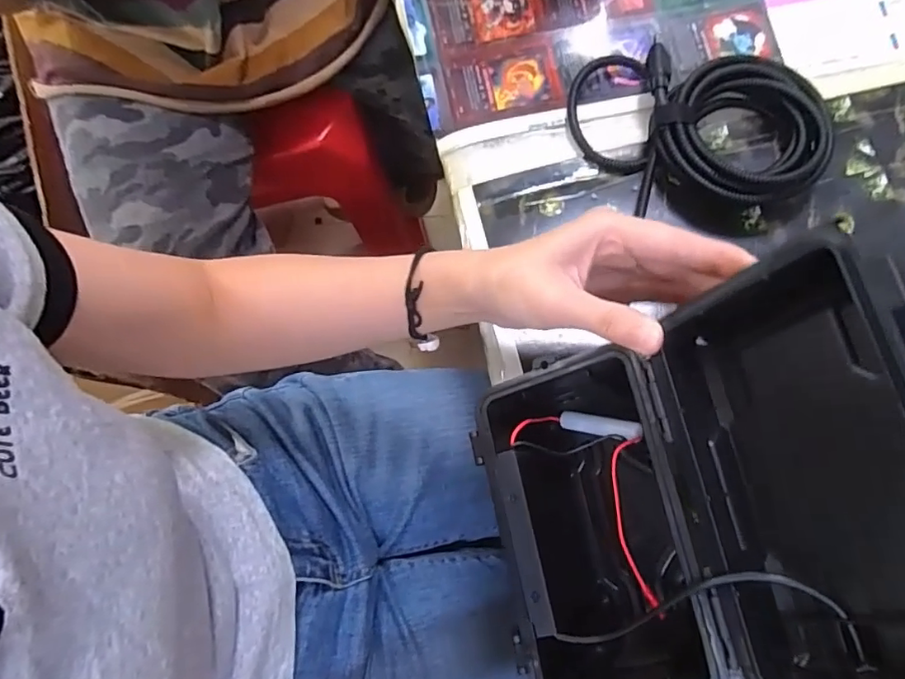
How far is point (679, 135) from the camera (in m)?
0.381
